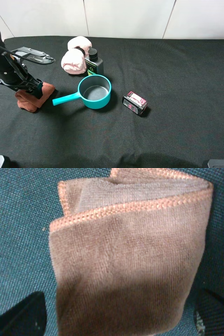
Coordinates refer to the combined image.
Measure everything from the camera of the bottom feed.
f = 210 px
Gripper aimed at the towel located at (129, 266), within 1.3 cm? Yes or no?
No.
